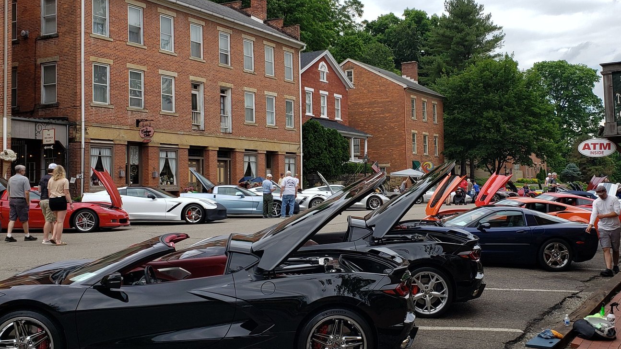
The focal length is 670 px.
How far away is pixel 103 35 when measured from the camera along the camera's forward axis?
29.3 m

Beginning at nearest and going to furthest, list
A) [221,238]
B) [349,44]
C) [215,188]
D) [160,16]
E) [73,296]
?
[73,296] → [221,238] → [215,188] → [160,16] → [349,44]

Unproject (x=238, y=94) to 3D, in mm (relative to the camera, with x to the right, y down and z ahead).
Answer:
(-3935, -4414, 36749)

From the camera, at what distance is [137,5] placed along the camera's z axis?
30.9m

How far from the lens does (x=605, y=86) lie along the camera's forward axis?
35.8 feet

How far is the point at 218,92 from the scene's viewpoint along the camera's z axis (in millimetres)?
35425

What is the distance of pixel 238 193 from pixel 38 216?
909 centimetres

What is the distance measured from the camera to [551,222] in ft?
40.7

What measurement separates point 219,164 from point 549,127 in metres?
34.7

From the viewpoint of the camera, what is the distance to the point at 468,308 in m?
8.80

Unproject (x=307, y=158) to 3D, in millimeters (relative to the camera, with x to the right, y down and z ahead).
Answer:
(-195, -1054, 42634)

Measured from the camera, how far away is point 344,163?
44415mm

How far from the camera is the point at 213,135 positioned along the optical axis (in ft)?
114

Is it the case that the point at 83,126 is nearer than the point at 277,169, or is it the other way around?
the point at 83,126

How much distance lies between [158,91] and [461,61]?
4944cm

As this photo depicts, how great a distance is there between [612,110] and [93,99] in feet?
75.7

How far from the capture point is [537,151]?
57843 mm

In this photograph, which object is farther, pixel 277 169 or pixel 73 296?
pixel 277 169

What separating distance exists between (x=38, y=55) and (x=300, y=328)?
90.3ft

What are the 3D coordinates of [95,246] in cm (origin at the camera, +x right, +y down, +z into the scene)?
(-464, 156, 1479)

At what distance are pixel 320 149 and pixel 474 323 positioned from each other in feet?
116

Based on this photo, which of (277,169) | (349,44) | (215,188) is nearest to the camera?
(215,188)

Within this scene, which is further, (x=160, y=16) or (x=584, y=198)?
(x=160, y=16)
